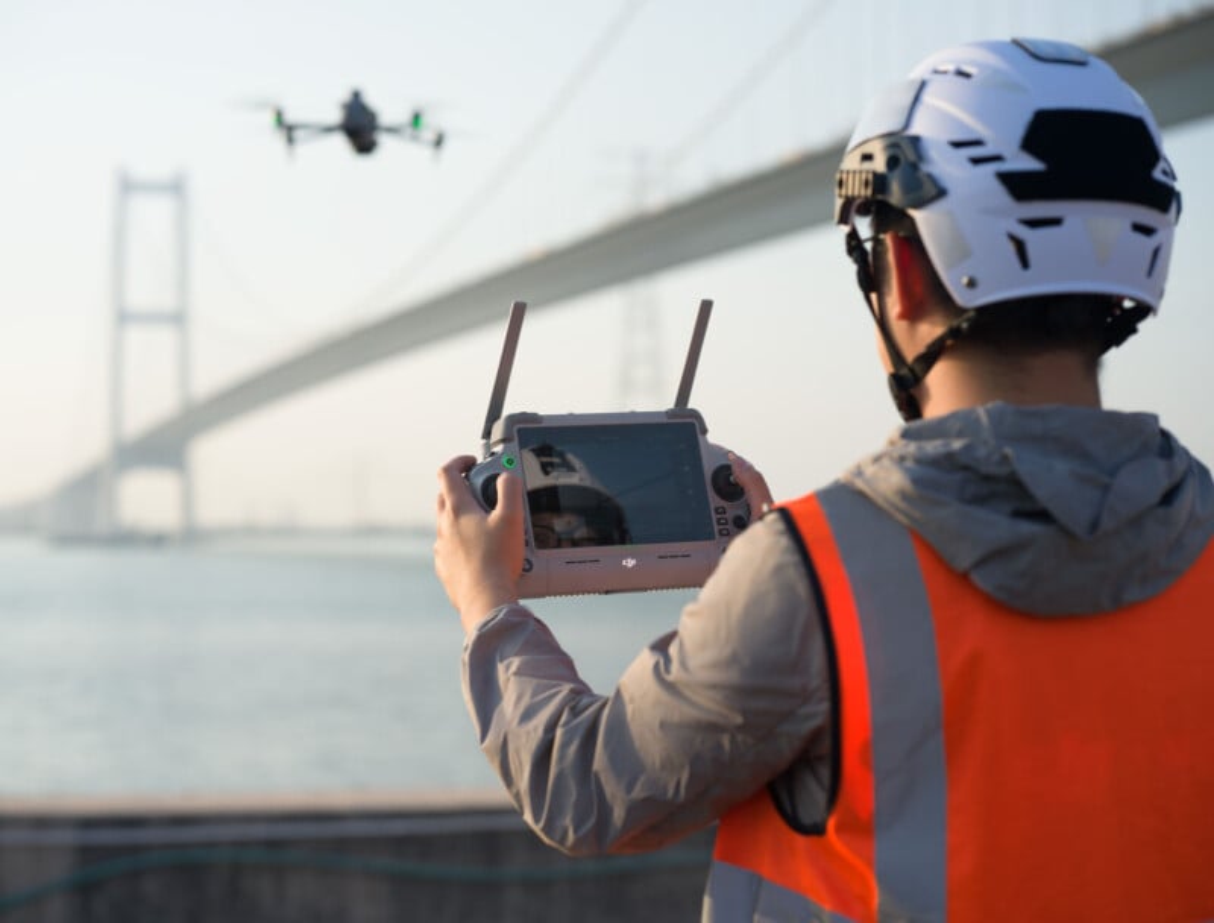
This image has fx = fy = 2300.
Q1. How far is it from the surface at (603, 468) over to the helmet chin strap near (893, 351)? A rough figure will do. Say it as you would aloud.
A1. Forty-three centimetres.

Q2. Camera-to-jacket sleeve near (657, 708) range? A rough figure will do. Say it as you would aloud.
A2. One hundred sixty-nine centimetres.

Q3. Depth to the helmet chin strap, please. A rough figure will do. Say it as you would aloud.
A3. One hundred seventy-nine centimetres.

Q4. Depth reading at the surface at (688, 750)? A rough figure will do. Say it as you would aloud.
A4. One hundred sixty-eight centimetres.

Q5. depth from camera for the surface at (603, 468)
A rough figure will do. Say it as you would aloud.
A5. Two hundred fifteen centimetres.

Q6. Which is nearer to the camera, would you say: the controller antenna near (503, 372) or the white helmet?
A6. The white helmet.

